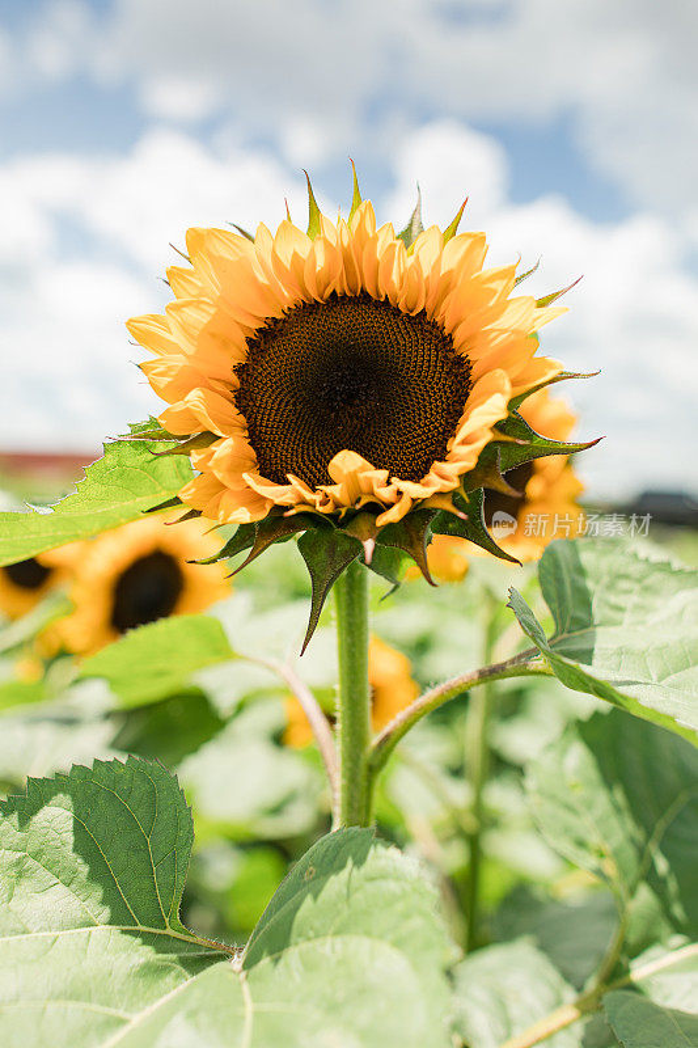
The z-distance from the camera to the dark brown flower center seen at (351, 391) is 44.1 cm.
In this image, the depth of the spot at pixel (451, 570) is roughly 69.6 cm.
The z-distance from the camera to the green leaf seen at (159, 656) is 57.6 cm.
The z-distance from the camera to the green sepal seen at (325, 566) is 39.3 cm.
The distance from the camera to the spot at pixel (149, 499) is 42.5 cm.
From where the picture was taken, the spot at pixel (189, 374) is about 42.7 cm away.
